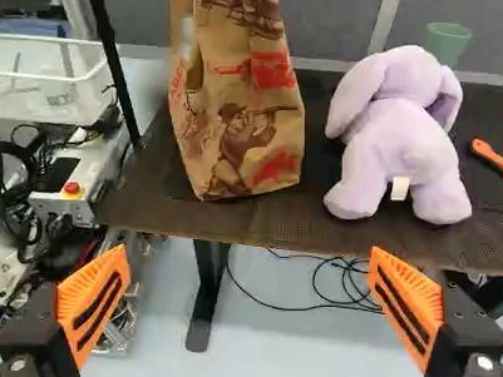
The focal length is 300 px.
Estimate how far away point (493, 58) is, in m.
0.854
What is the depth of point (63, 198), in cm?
66.4
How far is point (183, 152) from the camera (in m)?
0.522
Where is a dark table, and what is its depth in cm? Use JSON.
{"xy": [275, 217], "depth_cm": 49.7}
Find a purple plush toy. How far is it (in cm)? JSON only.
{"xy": [400, 138], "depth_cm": 43.0}
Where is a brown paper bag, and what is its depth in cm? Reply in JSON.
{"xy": [240, 87], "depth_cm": 36.3}
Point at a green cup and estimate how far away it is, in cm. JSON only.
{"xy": [448, 41], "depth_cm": 65.3}
